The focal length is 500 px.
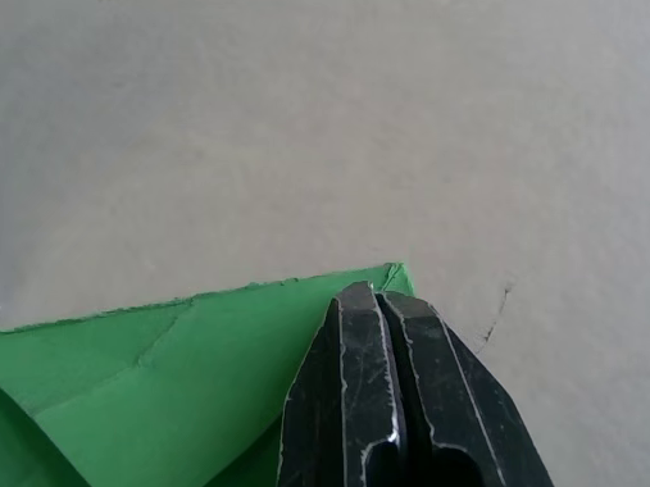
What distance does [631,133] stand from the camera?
0.12m

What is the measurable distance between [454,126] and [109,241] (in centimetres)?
8.9

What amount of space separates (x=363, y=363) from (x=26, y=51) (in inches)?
6.03

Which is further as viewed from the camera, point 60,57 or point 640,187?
point 60,57

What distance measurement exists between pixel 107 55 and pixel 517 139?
12.1 centimetres

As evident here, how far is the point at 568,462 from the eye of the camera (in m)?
0.09

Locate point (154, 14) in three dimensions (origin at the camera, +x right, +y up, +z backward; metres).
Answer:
(-0.054, 0.072, -0.158)

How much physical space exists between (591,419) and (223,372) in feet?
0.23

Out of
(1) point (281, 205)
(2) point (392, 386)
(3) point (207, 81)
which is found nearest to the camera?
(2) point (392, 386)

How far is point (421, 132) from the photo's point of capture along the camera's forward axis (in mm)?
125

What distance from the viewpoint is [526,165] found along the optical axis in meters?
0.12

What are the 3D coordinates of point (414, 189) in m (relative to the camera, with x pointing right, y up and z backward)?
(0.021, 0.013, -0.118)

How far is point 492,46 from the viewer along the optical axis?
136mm

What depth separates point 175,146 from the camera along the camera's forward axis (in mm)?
132

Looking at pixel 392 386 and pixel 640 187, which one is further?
pixel 640 187

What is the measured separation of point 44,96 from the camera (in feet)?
0.48

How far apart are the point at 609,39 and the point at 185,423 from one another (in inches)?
5.60

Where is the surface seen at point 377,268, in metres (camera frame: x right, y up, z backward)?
(0.011, -0.005, -0.109)

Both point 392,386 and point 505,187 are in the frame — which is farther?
point 505,187

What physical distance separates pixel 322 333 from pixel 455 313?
3.6 cm

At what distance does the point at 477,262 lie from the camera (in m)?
0.11

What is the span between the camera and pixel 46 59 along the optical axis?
6.07 inches

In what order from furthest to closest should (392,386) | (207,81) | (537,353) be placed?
(207,81) → (537,353) → (392,386)
